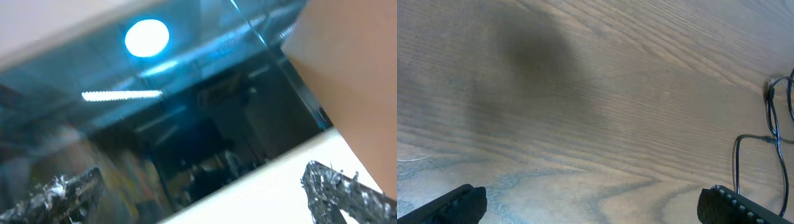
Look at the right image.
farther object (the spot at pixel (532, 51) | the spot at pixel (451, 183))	The spot at pixel (532, 51)
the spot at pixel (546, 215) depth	0.252m
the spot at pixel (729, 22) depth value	0.457m
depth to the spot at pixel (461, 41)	0.250m
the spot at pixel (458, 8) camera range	0.255m
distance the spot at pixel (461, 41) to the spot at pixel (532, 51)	0.075m
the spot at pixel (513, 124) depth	0.256m
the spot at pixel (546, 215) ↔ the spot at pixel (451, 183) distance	0.100m
